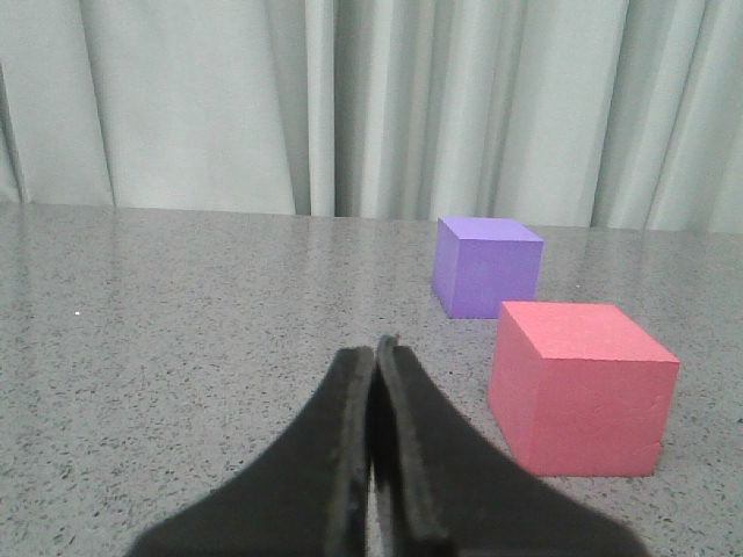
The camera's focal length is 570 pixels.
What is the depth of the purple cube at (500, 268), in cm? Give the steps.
Physical span ≈ 7.8 cm
Endpoints: (435, 266), (539, 270)
Span in the image = √((539 − 435)² + (270 − 266)²) = 104 px
Distance = focal length × physical span ÷ span in the image = 570 × 7.8 ÷ 104 = 42.8 cm
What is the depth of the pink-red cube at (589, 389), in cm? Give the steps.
Physical span ≈ 8.3 cm
Endpoints: (490, 387), (671, 392)
Span in the image = √((671 − 490)² + (392 − 387)²) = 181 px
Distance = focal length × physical span ÷ span in the image = 570 × 8.3 ÷ 181 = 26.1 cm
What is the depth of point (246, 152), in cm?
61.7
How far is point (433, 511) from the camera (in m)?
0.062
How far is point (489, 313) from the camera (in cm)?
40.5
